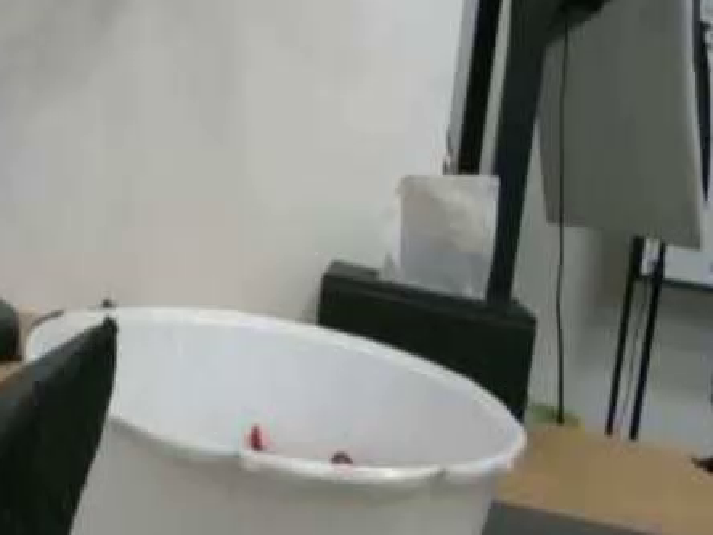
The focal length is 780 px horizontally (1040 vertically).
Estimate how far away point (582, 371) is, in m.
2.939
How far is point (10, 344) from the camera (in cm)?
69.9
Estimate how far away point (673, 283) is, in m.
2.831
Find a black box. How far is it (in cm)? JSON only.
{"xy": [484, 341], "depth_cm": 71.7}
